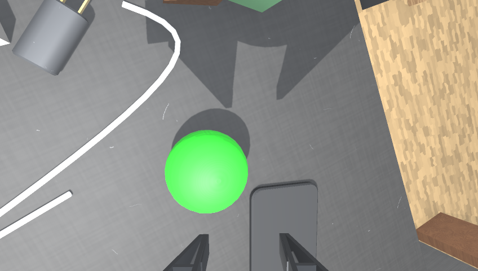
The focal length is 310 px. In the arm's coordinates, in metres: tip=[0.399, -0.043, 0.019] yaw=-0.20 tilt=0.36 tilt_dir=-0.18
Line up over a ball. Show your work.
Ball: pixel (206, 171)
Going straight down, the gripper lands at: (197, 188)
Error right in the picture ≈ 0.007 m
Error up in the picture ≈ 0.013 m
Picture right, in the arm's axes = (cos(yaw), sin(yaw)) = (cos(-0.20), sin(-0.20)) = (0.980, -0.199)
Picture up, in the arm's axes = (-sin(yaw), cos(yaw)) = (0.199, 0.980)
Move = error right × picture right + error up × picture up = 0.007 × (0.980, -0.199) + 0.013 × (0.199, 0.980) = (0.009, 0.011) m
New position = tip + move = (0.399, -0.043) + (0.009, 0.011) = (0.408, -0.032) m
Length of the move = √(0.009² + 0.011²) = 0.014 m
Lined up to begin with (within 0.02 m)? 0.014 < 0.02, so yes
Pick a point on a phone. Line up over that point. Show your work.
Phone: pixel (281, 217)
Going straight down, the gripper lands at: (197, 188)
Error right in the picture ≈ 0.096 m
Error up in the picture ≈ -0.055 m
Picture right, in the arm's axes = (cos(yaw), sin(yaw)) = (cos(-0.20), sin(-0.20)) = (0.980, -0.199)
Picture up, in the arm's axes = (-sin(yaw), cos(yaw)) = (0.199, 0.980)
Move = error right × picture right + error up × picture up = 0.096 × (0.980, -0.199) + (-0.055) × (0.199, 0.980) = (0.083, -0.073) m
New position = tip + move = (0.399, -0.043) + (0.083, -0.073) = (0.482, -0.116) m
Length of the move = √(0.083² + (-0.073)²) = 0.111 m
Lined up to begin with (within 0.02 m)? 0.111 ≥ 0.02, so no
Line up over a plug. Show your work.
Plug: pixel (52, 35)
Going straight down, the gripper lands at: (197, 188)
Error right in the picture ≈ -0.089 m
Error up in the picture ≈ 0.107 m
Picture right, in the arm's axes = (cos(yaw), sin(yaw)) = (cos(-0.20), sin(-0.20)) = (0.980, -0.199)
Picture up, in the arm's axes = (-sin(yaw), cos(yaw)) = (0.199, 0.980)
Move = error right × picture right + error up × picture up = -0.089 × (0.980, -0.199) + 0.107 × (0.199, 0.980) = (-0.066, 0.123) m
New position = tip + move = (0.399, -0.043) + (-0.066, 0.123) = (0.333, 0.080) m
Length of the move = √((-0.066)² + 0.123²) = 0.140 m
Lined up to begin with (within 0.02 m)? 0.140 ≥ 0.02, so no
